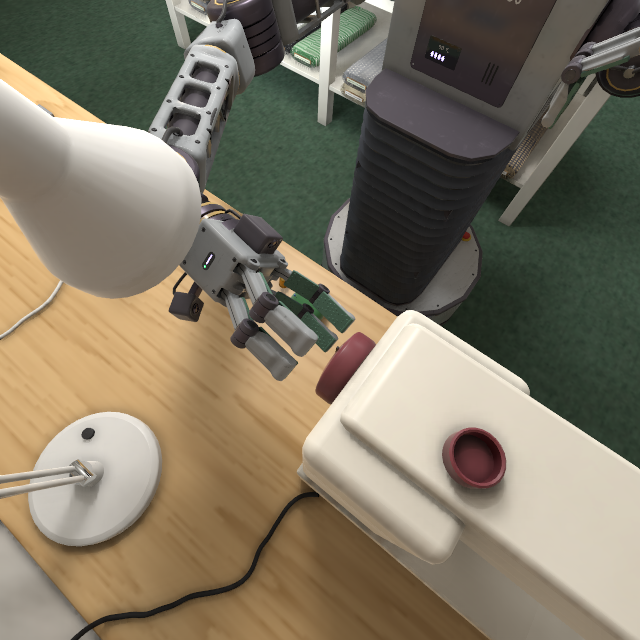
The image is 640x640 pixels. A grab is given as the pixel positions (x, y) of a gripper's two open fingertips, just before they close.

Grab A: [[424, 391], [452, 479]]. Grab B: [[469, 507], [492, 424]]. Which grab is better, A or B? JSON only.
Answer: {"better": "B", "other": "finger_hits_object"}

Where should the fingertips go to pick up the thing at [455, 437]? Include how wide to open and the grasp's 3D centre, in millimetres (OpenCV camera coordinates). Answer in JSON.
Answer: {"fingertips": [[455, 414], [486, 507]], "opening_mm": 61, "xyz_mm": [103, 95, 246]}

